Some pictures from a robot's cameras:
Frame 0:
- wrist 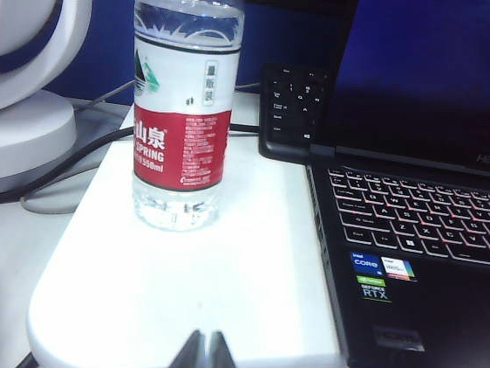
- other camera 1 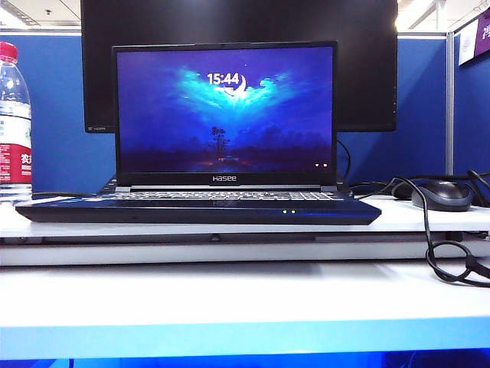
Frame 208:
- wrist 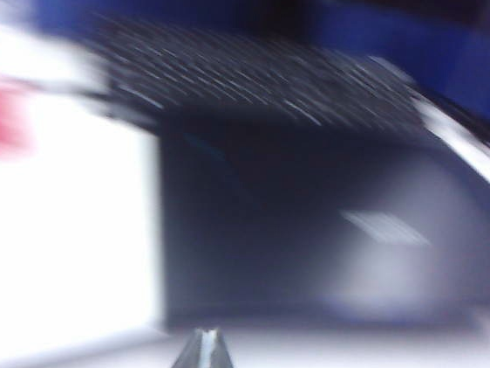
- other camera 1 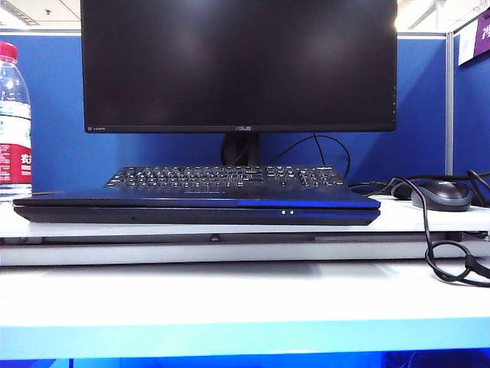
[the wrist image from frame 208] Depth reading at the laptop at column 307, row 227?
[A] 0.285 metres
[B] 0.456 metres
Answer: A
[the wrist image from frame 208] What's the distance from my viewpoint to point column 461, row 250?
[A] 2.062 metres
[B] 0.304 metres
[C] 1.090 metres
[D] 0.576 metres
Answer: B
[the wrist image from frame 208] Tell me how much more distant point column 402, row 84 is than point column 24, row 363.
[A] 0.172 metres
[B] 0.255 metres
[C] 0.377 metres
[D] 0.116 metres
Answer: C
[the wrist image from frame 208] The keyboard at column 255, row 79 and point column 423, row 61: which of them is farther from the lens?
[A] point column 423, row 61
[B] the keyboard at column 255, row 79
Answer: A
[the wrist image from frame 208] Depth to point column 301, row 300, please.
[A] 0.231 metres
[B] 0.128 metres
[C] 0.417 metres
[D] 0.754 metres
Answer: A
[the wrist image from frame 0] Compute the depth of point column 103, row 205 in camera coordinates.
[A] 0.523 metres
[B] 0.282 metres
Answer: B
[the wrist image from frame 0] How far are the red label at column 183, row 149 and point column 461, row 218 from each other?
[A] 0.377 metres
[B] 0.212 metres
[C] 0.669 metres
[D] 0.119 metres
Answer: B
